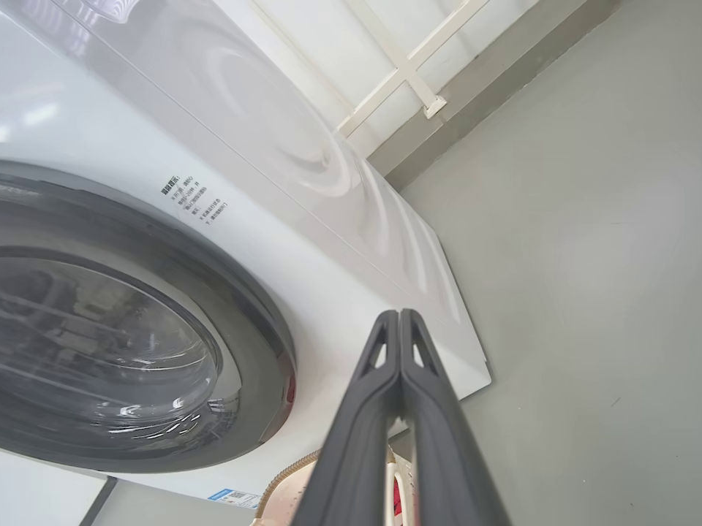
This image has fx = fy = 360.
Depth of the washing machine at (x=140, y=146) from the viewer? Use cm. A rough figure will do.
32 centimetres.
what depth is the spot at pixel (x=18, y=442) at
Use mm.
514 millimetres.
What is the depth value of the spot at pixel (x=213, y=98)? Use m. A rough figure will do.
0.40 metres.
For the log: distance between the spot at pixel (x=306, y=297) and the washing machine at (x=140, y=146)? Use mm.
204 millimetres.
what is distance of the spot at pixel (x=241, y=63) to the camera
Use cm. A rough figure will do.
55 centimetres.
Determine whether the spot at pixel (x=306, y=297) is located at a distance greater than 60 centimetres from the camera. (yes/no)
No.
